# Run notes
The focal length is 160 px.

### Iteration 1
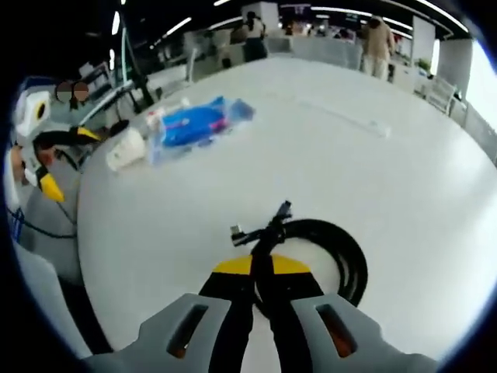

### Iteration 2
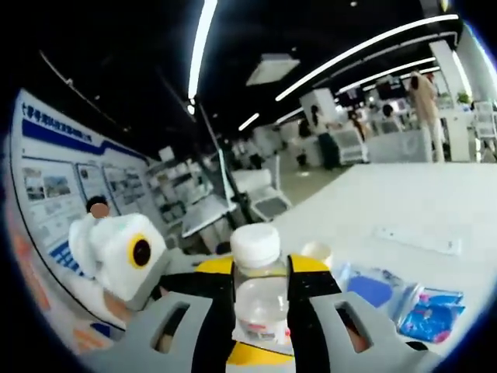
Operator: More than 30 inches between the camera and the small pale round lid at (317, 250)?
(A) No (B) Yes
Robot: (A) No
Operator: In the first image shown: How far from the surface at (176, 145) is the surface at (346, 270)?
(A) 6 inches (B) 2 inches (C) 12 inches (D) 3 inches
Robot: (C) 12 inches
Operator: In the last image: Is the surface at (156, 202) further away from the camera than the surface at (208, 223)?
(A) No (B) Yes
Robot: (B) Yes
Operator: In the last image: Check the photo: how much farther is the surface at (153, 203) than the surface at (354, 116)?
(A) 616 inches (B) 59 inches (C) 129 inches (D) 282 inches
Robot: (B) 59 inches
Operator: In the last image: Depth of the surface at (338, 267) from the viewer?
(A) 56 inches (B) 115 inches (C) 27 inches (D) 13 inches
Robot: (D) 13 inches
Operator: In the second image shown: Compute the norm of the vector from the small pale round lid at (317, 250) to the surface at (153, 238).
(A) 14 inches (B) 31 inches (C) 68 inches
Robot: (A) 14 inches
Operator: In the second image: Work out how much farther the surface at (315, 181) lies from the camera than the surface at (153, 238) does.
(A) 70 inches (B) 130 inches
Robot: (B) 130 inches
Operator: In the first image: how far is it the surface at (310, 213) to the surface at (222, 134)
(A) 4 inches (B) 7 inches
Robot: (B) 7 inches
